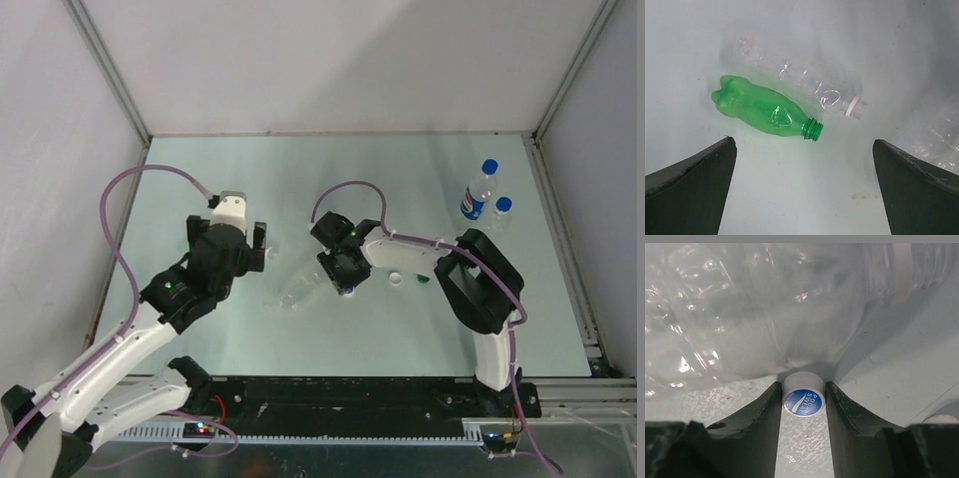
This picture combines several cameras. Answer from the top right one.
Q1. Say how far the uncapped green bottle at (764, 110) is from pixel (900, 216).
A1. 241 mm

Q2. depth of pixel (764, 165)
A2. 354 mm

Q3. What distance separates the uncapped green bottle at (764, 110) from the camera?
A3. 320 mm

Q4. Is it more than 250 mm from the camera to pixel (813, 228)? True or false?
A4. true

